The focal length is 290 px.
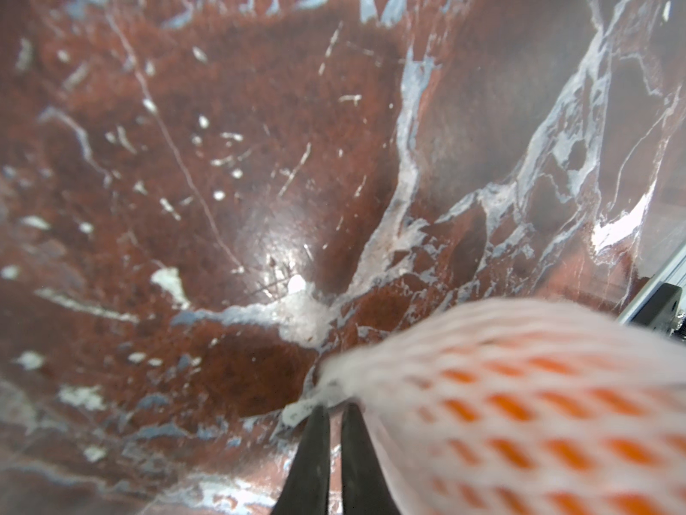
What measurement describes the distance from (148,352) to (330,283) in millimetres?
46

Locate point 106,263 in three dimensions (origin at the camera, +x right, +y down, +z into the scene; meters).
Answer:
(-0.047, 0.001, 0.055)

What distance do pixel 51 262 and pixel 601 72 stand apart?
18.0 centimetres

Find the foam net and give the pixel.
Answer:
[548,401]

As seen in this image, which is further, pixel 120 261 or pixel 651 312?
pixel 651 312

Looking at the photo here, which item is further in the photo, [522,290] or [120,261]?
[522,290]

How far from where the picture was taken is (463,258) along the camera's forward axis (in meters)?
0.108

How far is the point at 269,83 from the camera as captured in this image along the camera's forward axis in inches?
2.35

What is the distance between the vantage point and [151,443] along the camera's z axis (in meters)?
0.071

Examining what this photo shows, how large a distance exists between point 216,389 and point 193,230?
0.041 meters

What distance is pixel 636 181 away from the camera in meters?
0.161

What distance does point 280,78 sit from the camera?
6.0cm

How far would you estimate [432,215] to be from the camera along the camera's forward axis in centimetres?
9.4

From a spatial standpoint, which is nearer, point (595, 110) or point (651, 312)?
point (595, 110)

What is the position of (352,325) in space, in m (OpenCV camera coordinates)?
(0.003, 0.020, 0.092)

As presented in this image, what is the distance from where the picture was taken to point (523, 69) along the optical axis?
9.4 centimetres

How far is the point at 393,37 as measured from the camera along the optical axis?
0.070 m

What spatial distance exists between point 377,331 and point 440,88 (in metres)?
0.071
